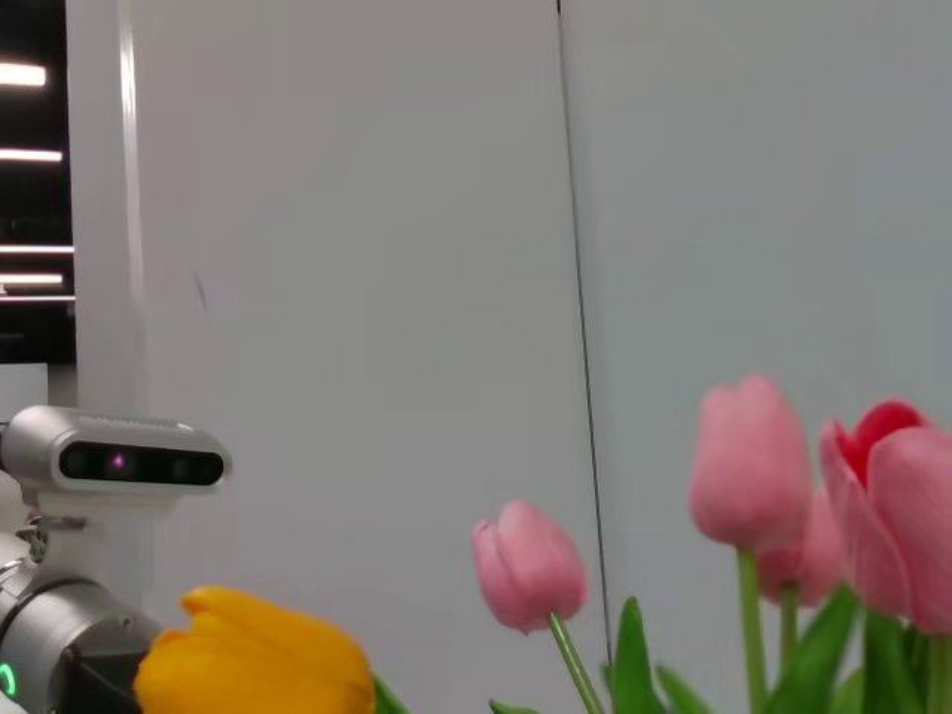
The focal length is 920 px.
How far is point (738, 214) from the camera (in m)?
0.750
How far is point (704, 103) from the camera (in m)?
0.776
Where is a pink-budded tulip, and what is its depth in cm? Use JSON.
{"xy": [530, 568], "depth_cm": 30.5}
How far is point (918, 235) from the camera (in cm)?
63.5
